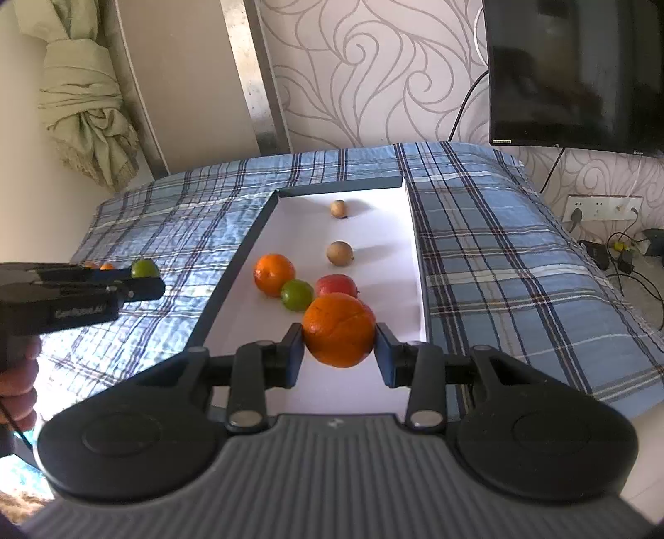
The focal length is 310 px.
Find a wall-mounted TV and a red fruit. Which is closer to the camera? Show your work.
Wall-mounted TV: pixel (575, 98), depth ~ 44.5 cm
Red fruit: pixel (330, 283), depth ~ 24.9 cm
Compare the depths: 24.9 < 44.5
Answer: red fruit
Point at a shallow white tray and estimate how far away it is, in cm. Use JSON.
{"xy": [301, 229], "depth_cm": 38.2}
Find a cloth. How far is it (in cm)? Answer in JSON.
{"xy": [88, 126], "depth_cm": 51.6}
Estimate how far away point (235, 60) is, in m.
0.53
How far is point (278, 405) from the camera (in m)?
0.20
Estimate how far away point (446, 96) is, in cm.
58.5
